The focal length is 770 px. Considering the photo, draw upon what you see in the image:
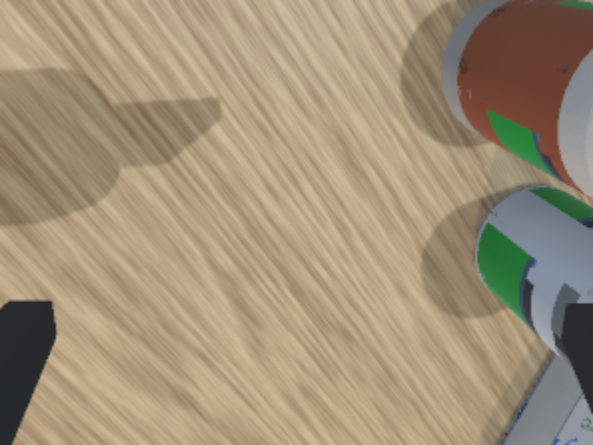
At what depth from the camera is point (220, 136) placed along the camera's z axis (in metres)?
0.287

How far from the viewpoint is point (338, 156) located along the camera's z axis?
0.301 metres

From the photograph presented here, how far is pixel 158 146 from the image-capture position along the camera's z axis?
11.15 inches

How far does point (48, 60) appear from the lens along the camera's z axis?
0.263 meters

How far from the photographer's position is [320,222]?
0.310 m

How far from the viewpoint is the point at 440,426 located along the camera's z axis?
362 millimetres

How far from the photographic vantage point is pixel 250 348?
0.324 metres
